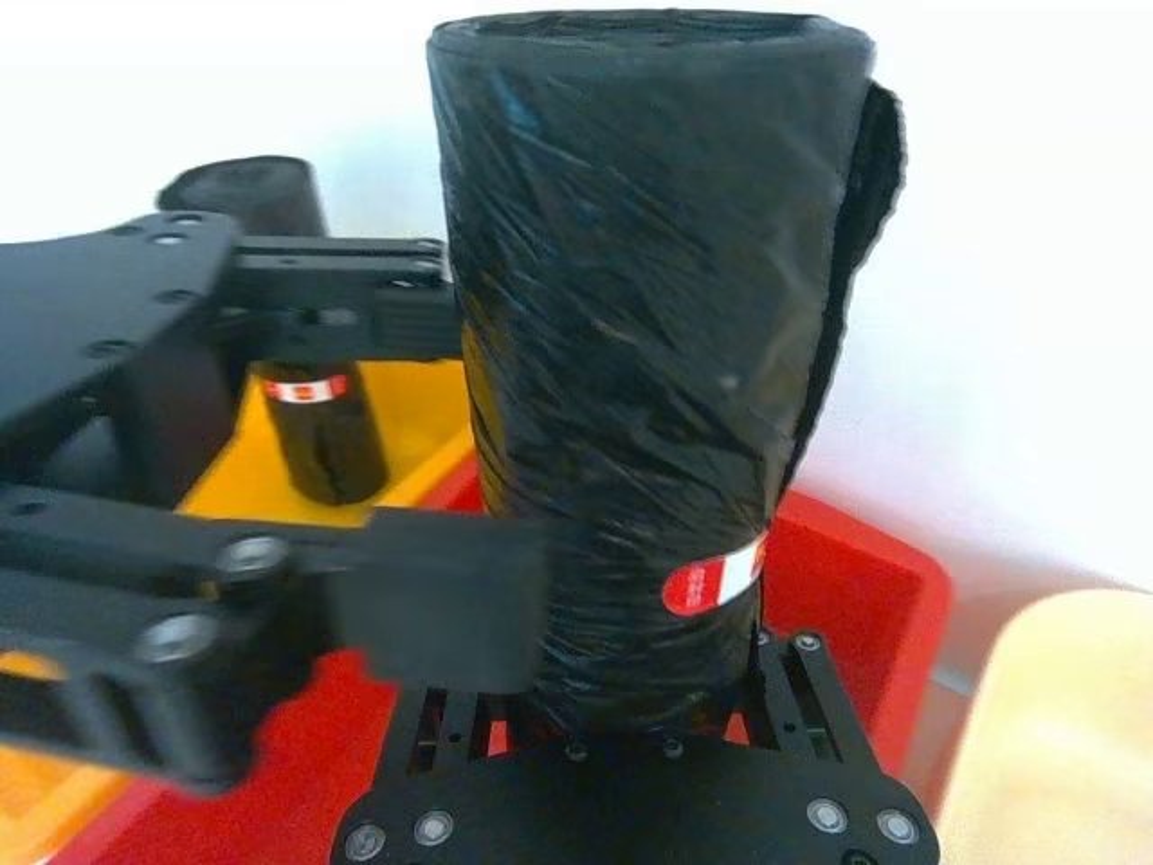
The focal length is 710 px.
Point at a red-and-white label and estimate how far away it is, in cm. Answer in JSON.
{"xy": [285, 391], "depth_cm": 30.4}
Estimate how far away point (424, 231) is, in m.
0.351
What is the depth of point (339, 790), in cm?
25.7
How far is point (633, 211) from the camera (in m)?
0.068
